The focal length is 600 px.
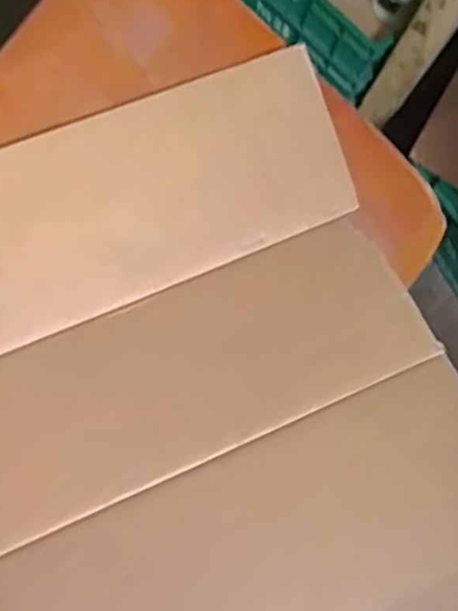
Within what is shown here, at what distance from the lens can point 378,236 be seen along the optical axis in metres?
0.730

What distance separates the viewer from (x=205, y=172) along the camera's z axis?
0.670 meters

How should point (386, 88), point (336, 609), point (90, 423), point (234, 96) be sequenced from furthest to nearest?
point (386, 88), point (234, 96), point (90, 423), point (336, 609)

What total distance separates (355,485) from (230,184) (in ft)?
1.129

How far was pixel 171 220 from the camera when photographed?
2.168ft

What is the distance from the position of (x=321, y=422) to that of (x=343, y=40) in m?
0.901

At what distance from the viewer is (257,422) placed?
0.619m

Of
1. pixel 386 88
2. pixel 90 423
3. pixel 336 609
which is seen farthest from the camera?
pixel 386 88

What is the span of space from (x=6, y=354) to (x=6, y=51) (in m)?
0.306

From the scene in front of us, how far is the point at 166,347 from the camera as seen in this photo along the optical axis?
0.641 meters

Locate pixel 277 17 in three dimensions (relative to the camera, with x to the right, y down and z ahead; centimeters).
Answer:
(9.2, -57.7, 128.8)

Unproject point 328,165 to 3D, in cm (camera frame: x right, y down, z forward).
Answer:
(10.8, -15.3, 70.1)

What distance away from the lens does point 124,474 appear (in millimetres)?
589

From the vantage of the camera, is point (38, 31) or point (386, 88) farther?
point (386, 88)

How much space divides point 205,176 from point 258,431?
0.918 ft

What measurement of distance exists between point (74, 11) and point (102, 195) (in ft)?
0.605

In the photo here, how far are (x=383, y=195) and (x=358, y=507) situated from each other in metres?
0.359

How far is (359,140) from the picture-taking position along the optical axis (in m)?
0.732

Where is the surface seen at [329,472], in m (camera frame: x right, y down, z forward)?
(0.100, 0.170, 0.608)

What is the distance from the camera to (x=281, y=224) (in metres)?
0.687

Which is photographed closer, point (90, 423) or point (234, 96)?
point (90, 423)

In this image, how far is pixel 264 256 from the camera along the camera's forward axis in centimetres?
67.9
